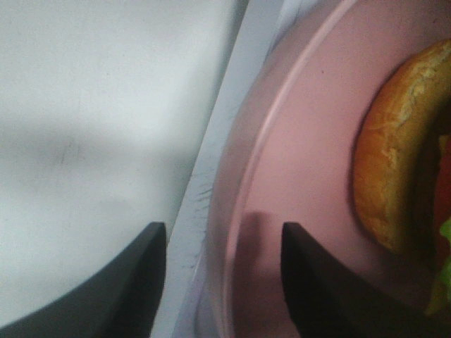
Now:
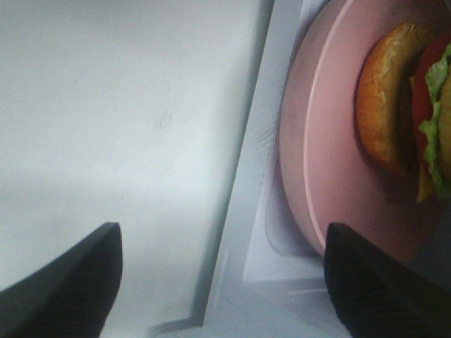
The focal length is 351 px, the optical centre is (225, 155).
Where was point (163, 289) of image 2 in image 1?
out of view
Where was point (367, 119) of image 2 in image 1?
[363, 185]
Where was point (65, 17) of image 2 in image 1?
out of view
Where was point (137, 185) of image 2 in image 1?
[21, 246]
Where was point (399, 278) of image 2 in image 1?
on the gripper
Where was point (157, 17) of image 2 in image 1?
[64, 13]
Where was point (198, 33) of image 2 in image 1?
[133, 39]
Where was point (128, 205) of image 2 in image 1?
[7, 273]
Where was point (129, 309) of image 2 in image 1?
out of view
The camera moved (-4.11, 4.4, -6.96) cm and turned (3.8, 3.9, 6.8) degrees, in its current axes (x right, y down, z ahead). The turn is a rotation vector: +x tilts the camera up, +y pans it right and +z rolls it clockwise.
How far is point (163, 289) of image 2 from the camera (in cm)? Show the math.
In image 1: out of view, so can't triangulate
Depth ≈ 24.1 cm
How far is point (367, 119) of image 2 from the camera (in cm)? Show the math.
In image 1: (363, 185)
Lens distortion: small
Corrected for the turn = (363, 185) rotated by (-3.8, -3.9, -6.8) degrees = (341, 193)
Shift in y = 193 - 119 = 74 px
Pixels from centre = 193 - 155 = 38 px
Depth = (focal length × move down - pixels from centre × move ahead) / shift = (351 × 4.4 - 38 × (-6.96)) / 74 = (1544.4 - (-264.48)) / 74 = 1808.88 / 74 = 24.4 cm
